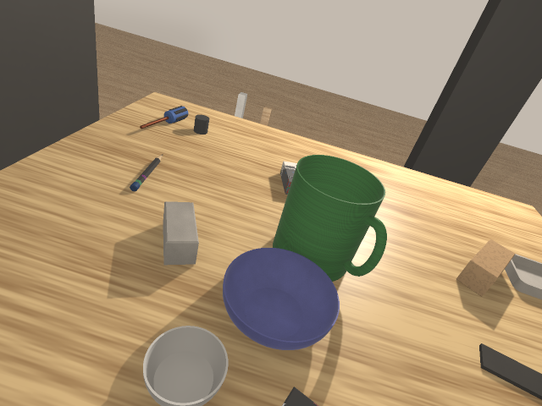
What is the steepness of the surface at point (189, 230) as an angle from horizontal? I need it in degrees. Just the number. 0
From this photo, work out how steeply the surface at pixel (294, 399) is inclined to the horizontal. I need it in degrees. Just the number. 1
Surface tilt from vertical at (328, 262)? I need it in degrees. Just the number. 0
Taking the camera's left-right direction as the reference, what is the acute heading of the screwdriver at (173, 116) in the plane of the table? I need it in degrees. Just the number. 65
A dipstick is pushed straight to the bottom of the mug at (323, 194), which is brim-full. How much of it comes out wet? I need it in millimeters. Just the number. 102
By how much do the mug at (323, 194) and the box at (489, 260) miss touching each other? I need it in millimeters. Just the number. 141
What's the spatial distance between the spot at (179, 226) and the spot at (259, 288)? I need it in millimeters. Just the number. 99
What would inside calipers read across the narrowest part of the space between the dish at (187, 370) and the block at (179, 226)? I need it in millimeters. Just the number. 85
